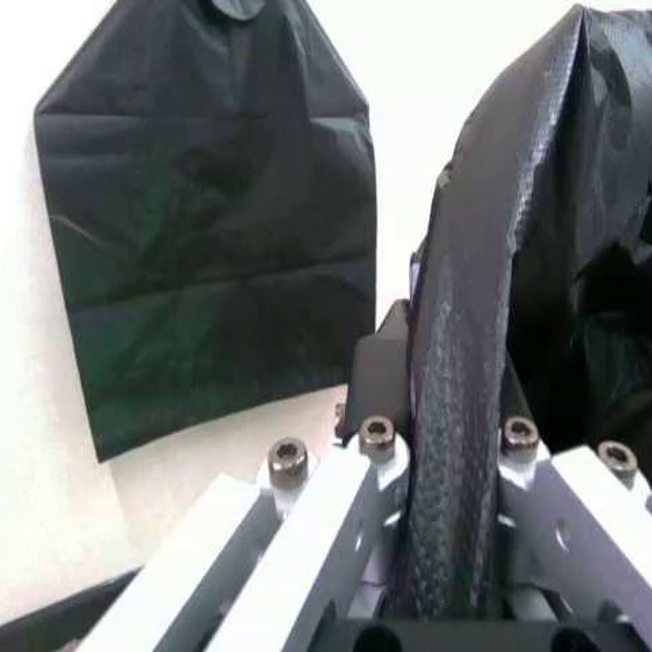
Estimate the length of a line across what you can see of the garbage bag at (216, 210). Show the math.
True size ≈ 30.3 cm
Opposite edges: (53, 240), (374, 183)
Apparent size = √((374 − 53)² + (240 − 183)²) = 326 px
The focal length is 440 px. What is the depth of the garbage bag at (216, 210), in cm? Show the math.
Distance from the camera = focal length × true size ÷ apparent size = 440 × 30.3 ÷ 326 = 40.9 cm
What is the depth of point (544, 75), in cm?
10.9
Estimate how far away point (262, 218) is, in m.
0.44
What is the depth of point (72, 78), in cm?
34.2
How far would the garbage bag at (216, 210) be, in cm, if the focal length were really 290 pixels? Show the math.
Distance from the camera = focal length × true size ÷ apparent size = 290 × 30.3 ÷ 326 = 27.0 cm
